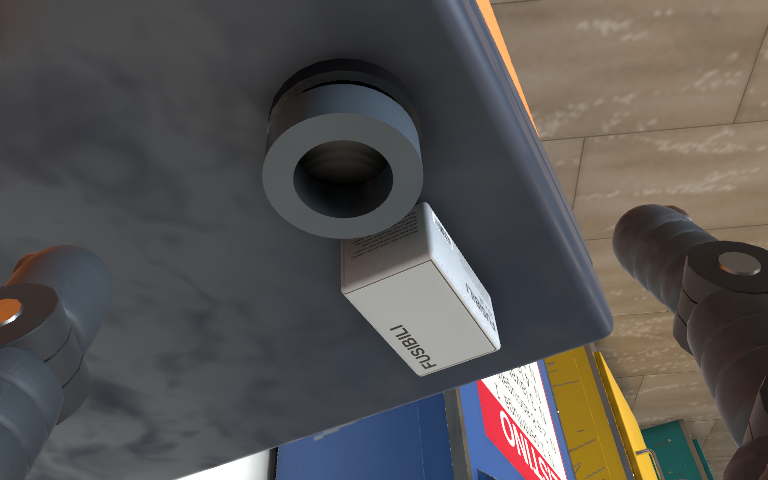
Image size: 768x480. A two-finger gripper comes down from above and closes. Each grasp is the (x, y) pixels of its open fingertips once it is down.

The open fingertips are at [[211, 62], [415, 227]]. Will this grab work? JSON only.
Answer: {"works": false, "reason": "blocked"}

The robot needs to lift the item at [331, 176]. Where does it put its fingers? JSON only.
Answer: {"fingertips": [[231, 139], [454, 141]]}

